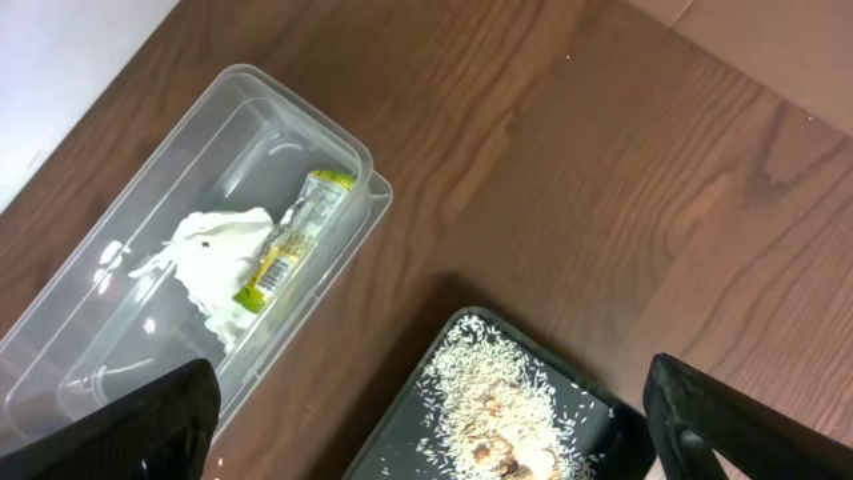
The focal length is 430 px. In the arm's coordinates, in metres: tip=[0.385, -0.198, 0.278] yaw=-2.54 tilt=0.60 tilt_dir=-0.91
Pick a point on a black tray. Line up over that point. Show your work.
Black tray: at (611, 434)
Spot straight below the gripper: (437, 334)
Offset right in the image ≈ 0.146 m
Offset up in the image ≈ -0.082 m
Image right, in the arm's axes = (cos(yaw), sin(yaw)) = (cos(-2.54), sin(-2.54)) = (-0.824, -0.566)
Image up, in the arm's axes = (-sin(yaw), cos(yaw)) = (0.566, -0.824)
Move = offset right * image right + offset up * image up = 0.146 * (-0.824, -0.566) + (-0.082) * (0.566, -0.824) = (-0.167, -0.015) m
Goal = tip + move = (0.385, -0.198) + (-0.167, -0.015) = (0.218, -0.213) m
Length of the move = sqrt((-0.167)^2 + (-0.015)^2) = 0.168 m
Lined up before moving (within 0.02 m)? 0.168 >= 0.02, so no
